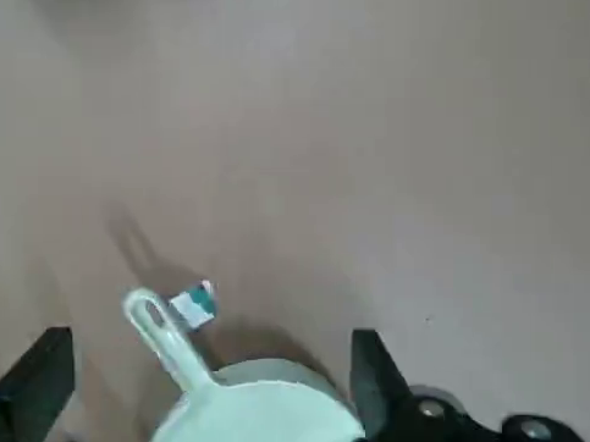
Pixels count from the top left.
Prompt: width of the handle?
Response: About 3.3 centimeters

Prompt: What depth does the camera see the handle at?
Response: About 44.4 centimeters

